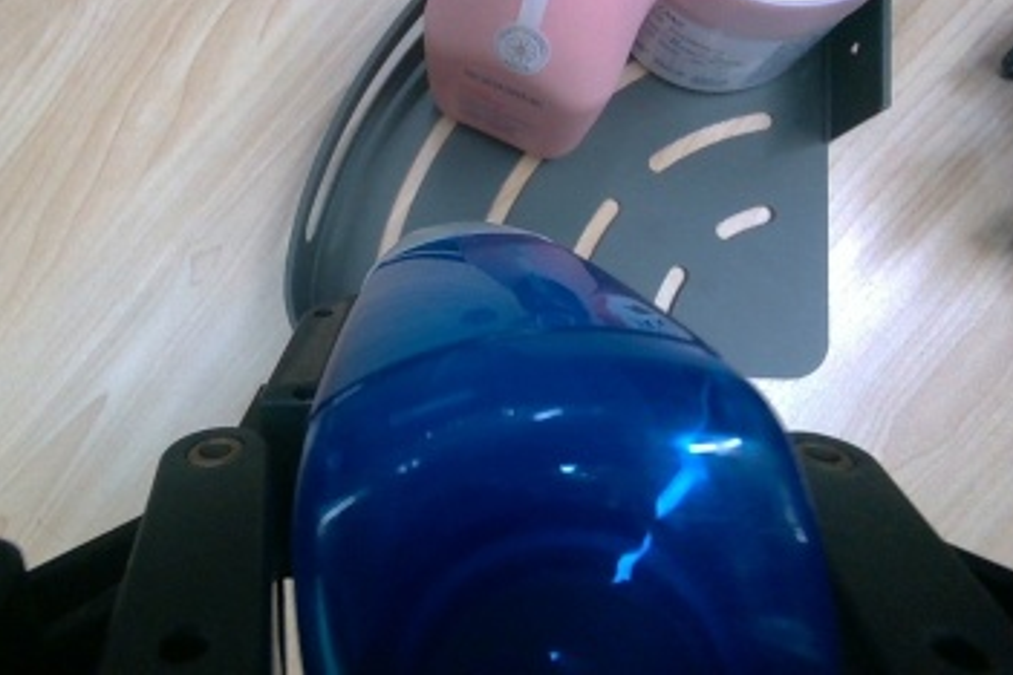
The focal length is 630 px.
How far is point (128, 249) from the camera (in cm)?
28.5
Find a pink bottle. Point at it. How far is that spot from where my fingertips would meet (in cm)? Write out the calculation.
Where the fingertips would meet: pixel (477, 370), depth: about 11.4 cm
Pink bottle: pixel (529, 41), depth: about 18.7 cm
Ahead = object depth - fingertip depth = 18.7 - 11.4 = 7.3 cm
Right of the fingertips: about 2.2 cm
Down from the fingertips: about -9.4 cm
Straight-line distance = sqrt(ahead^2 + right^2 + down^2) = sqrt(7.3^2 + 2.2^2 + (-9.4)^2) = 12.1 cm
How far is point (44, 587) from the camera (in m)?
0.068
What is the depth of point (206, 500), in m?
0.070
